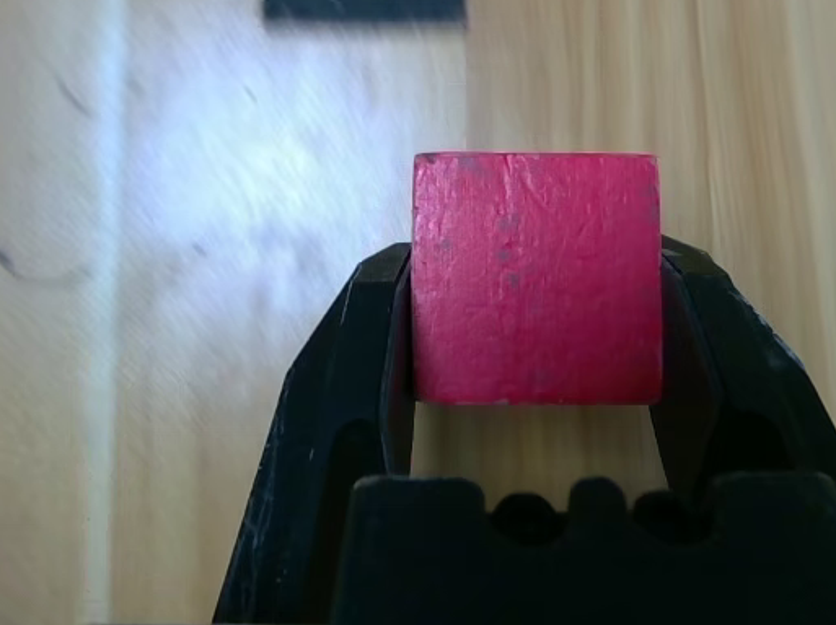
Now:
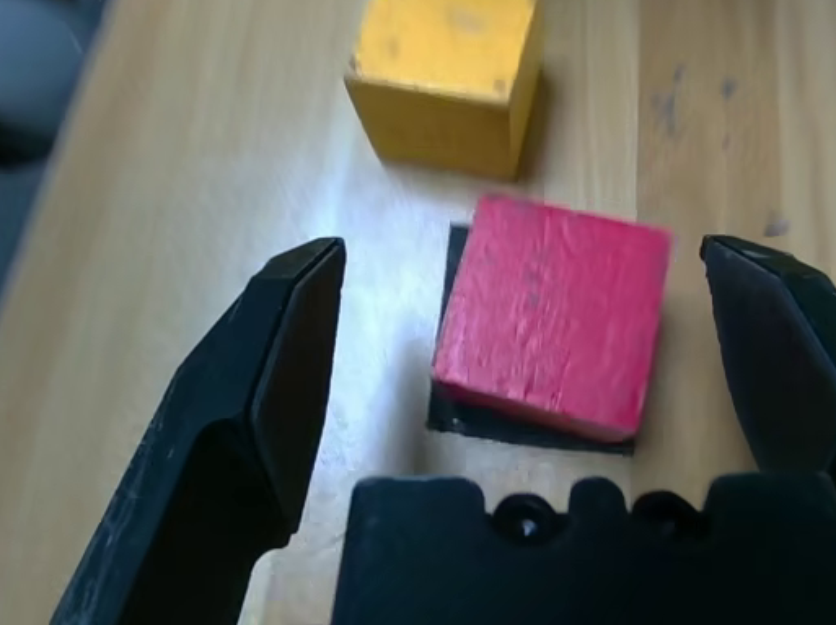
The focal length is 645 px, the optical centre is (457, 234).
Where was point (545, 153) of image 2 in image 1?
out of view
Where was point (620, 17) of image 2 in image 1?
out of view
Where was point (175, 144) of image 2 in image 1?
out of view
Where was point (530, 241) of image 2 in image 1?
moved
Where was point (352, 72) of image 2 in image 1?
out of view
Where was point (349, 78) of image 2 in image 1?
out of view
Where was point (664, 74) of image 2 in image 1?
out of view
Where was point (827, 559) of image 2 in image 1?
on the gripper
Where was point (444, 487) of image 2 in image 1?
on the gripper
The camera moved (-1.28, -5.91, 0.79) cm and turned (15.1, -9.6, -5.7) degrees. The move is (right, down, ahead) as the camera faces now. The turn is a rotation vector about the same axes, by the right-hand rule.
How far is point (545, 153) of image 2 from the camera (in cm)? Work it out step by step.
Match in image 1: out of view, so can't triangulate
Depth by eye ≈ 18.0 cm
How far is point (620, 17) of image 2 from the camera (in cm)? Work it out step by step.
Match in image 1: out of view, so can't triangulate
Depth by eye ≈ 19.5 cm
